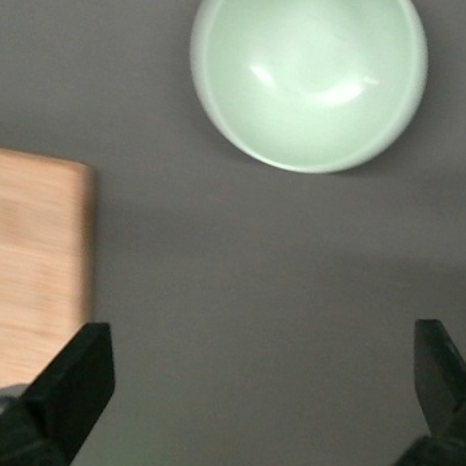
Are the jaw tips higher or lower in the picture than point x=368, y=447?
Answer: higher
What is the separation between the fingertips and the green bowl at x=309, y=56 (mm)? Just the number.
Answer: 234
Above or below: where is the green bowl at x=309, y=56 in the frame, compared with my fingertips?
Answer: above
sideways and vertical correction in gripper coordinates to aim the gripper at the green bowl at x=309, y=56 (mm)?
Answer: right by 18, then up by 115
